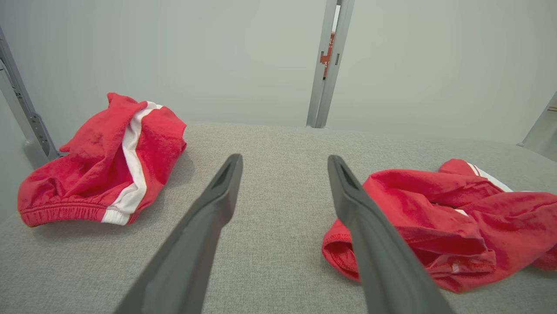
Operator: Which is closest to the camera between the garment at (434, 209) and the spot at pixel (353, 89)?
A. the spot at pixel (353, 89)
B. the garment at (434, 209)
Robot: B
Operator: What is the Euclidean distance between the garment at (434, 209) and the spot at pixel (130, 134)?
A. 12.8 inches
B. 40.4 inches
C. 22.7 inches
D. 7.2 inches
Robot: A
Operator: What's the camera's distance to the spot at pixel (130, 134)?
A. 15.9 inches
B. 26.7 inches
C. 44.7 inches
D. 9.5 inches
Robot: D
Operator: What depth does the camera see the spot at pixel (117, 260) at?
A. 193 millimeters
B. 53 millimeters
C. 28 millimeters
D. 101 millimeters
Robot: A
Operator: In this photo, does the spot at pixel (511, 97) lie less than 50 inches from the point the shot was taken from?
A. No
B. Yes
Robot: B
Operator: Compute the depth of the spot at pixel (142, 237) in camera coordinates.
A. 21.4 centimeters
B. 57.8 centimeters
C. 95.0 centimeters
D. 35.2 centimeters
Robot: A
